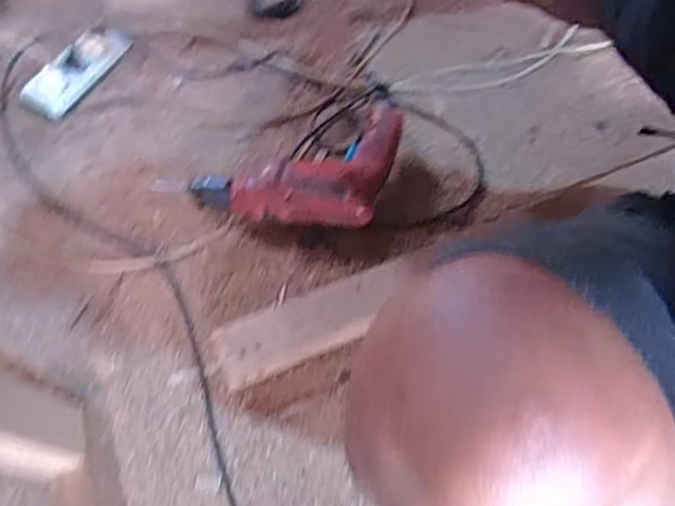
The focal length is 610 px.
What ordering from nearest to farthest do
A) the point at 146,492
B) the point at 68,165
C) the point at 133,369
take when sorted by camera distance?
the point at 146,492 < the point at 133,369 < the point at 68,165

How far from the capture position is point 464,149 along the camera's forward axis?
0.891 metres

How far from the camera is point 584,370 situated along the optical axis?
22.4cm

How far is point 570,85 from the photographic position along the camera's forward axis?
0.943 meters

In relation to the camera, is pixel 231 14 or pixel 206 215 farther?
pixel 231 14

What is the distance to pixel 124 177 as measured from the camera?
2.790 feet

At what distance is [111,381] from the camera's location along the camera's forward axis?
0.656 meters

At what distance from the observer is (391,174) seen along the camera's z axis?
81.2cm

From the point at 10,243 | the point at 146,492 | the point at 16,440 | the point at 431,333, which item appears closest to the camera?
the point at 431,333

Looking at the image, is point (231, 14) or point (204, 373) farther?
point (231, 14)

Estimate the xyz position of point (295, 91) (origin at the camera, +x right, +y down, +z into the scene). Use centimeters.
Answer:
(-6.5, -24.7, 94.3)

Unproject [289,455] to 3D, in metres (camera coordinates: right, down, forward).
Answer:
(-0.048, 0.206, 0.624)

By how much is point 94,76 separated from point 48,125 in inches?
4.06

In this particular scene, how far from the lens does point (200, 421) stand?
25.03 inches

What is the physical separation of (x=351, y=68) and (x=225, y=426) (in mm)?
596

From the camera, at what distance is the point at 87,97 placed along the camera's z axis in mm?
889

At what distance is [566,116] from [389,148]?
0.288 meters

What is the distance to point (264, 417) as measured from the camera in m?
0.647

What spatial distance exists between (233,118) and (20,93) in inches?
11.41

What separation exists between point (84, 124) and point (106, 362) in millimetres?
381

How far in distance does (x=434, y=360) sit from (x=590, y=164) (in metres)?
0.725

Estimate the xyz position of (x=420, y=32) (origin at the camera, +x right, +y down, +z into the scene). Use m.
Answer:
(0.137, -0.364, 1.014)
